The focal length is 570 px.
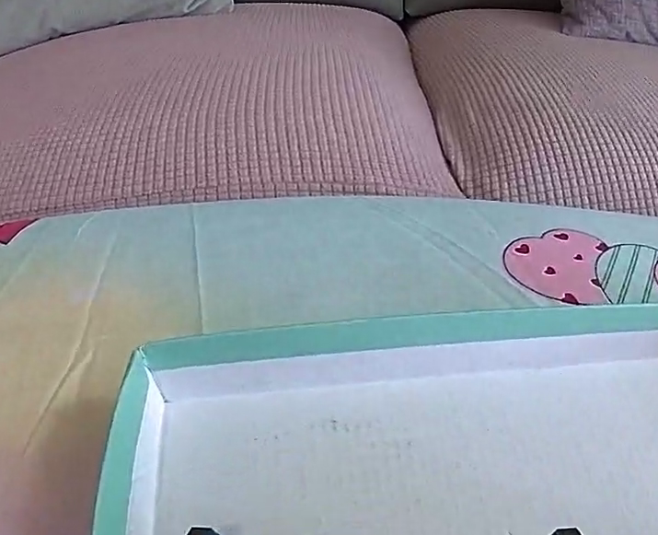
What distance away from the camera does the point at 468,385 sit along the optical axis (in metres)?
0.206

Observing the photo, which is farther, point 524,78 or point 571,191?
point 524,78

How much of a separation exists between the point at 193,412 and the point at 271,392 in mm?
30

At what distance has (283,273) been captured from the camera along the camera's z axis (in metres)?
0.262

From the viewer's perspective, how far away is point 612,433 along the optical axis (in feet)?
0.611

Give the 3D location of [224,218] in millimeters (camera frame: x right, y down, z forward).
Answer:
(-56, -27, 303)

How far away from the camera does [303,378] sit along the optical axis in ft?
0.673

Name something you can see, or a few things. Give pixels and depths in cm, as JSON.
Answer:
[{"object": "cartoon cloth", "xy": [34, 331], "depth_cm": 24.1}, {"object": "sofa", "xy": [292, 128], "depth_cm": 40.7}, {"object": "tray", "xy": [112, 459], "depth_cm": 15.8}]

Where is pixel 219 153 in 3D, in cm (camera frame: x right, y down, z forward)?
(-7.5, -8.0, 38.1)

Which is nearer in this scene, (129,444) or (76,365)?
(129,444)

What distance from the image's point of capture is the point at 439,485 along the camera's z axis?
17.5cm

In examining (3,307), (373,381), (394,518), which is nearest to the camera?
(394,518)

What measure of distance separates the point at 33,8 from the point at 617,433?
0.786 m

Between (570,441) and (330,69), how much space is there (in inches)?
16.25

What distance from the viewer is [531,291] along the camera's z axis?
24.9 cm

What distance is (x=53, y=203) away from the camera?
35.2 cm

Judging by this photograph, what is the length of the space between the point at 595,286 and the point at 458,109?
11.15 inches

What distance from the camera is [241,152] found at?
0.383 meters
